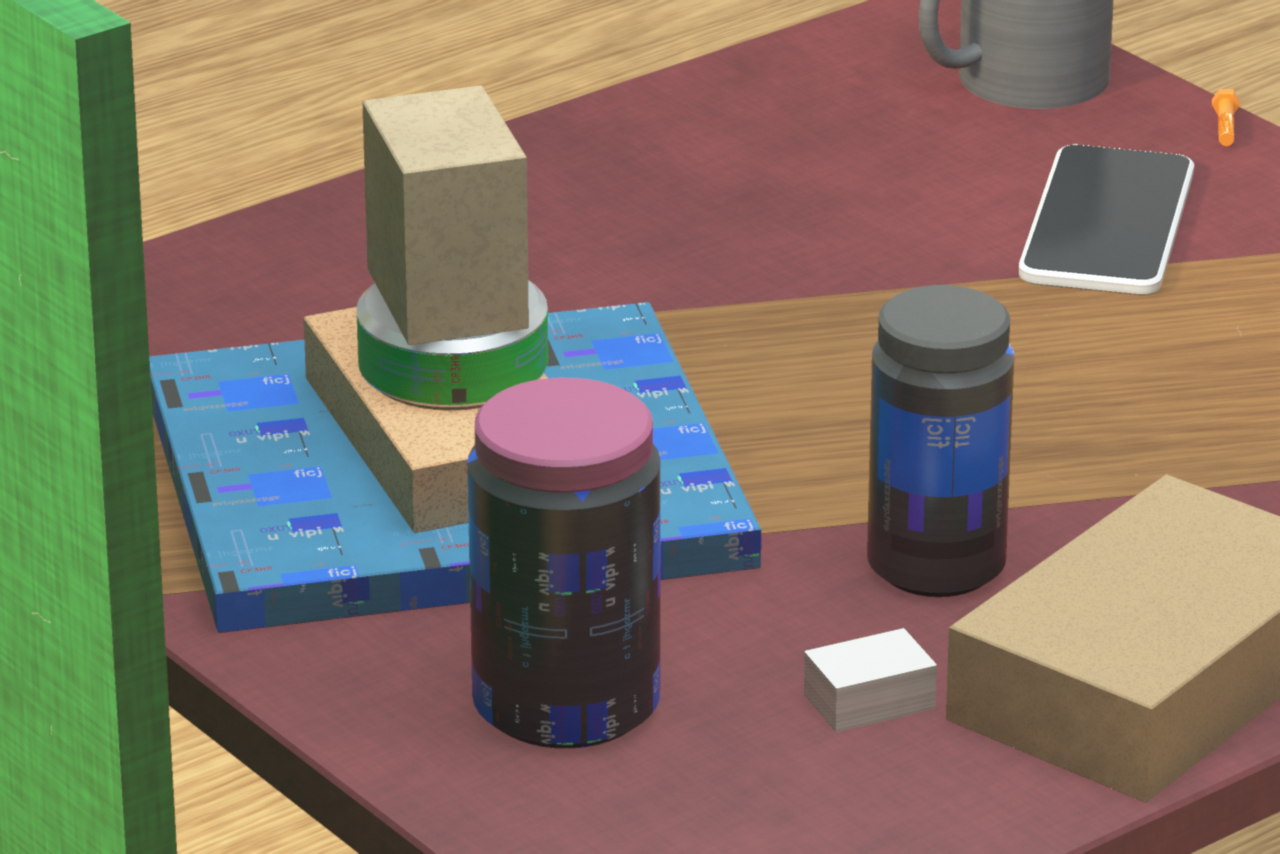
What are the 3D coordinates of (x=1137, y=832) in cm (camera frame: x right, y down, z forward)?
(20.1, 16.4, 202.1)

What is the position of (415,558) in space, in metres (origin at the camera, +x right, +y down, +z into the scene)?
(-0.097, 0.057, 2.160)

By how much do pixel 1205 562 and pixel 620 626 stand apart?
0.256 meters

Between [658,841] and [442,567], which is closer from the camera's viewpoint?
[658,841]

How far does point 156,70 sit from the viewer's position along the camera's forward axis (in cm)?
413.8

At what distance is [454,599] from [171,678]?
0.417 ft

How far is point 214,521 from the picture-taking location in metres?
2.187

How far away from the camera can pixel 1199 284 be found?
2.425 m

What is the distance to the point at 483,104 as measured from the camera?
2200 millimetres

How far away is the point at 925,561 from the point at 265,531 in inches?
11.33

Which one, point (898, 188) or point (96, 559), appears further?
point (898, 188)

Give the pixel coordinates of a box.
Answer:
(1130, 641)

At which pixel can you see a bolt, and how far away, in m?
(1226, 114), 2.568 m

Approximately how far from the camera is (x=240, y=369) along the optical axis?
230.8cm

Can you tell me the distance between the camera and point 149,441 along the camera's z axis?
1.600 meters

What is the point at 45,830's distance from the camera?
5.609ft

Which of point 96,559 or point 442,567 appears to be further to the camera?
point 442,567

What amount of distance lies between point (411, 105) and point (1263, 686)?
454 millimetres

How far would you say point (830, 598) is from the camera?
7.124ft
